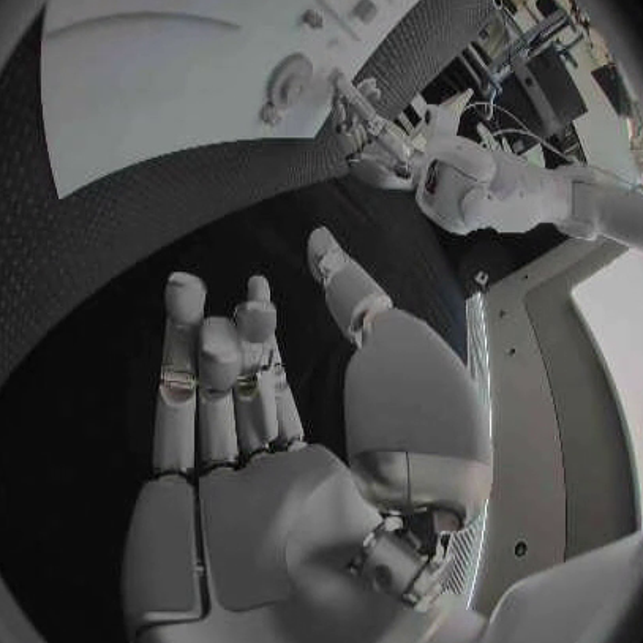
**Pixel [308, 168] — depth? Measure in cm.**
46.2 cm

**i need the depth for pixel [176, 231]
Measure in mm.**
256 mm

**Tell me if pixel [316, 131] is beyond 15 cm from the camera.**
yes

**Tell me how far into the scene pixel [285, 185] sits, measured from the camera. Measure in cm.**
44.0 cm

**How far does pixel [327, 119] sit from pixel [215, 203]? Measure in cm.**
23.8 cm

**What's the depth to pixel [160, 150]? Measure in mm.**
139 mm

